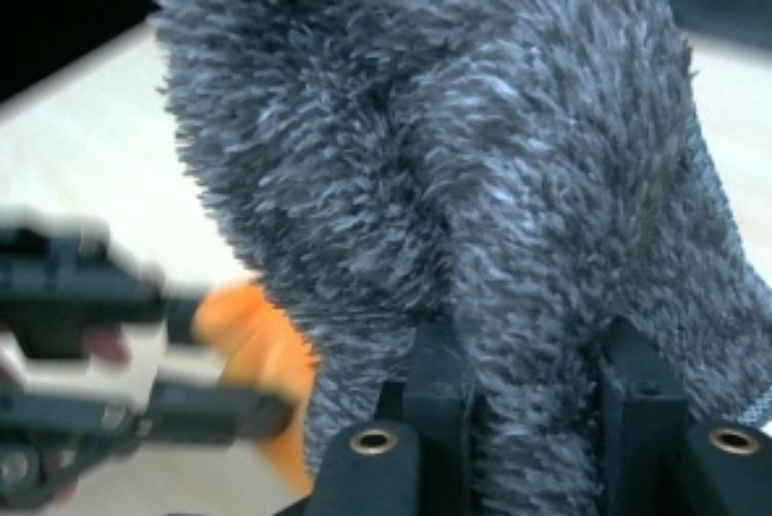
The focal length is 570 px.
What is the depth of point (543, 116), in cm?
7.8
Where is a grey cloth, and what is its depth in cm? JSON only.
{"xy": [480, 197], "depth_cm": 8.2}
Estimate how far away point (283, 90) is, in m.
0.081
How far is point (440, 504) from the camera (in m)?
0.076
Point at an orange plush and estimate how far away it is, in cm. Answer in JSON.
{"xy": [260, 347], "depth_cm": 16.9}
